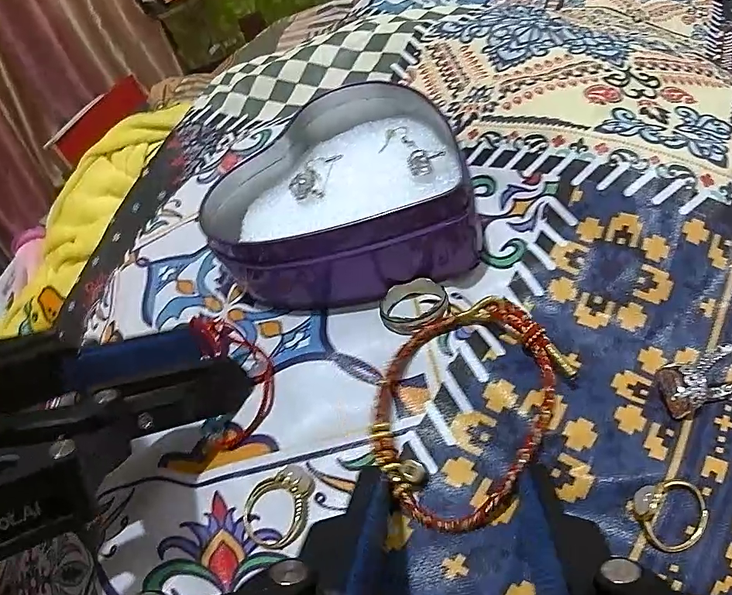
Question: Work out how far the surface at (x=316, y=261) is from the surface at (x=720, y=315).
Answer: 0.129 meters

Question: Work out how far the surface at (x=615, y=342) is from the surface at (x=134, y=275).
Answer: 0.210 meters

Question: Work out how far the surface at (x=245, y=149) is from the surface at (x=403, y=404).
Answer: 0.178 meters

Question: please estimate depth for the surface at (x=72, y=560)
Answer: 0.121 meters

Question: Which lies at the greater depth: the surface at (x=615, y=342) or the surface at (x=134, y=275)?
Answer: The surface at (x=134, y=275)

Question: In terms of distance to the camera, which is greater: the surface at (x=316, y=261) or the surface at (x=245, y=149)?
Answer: The surface at (x=245, y=149)

